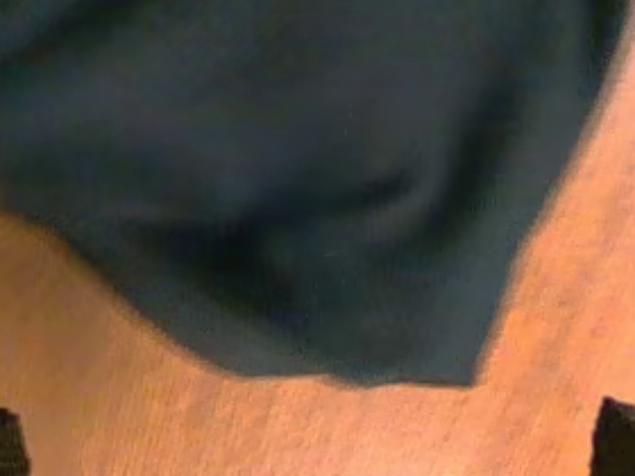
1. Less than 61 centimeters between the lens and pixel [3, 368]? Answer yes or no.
Yes.
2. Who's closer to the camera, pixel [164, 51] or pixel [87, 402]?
Pixel [164, 51].
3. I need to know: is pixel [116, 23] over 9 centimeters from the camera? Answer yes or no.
Yes.
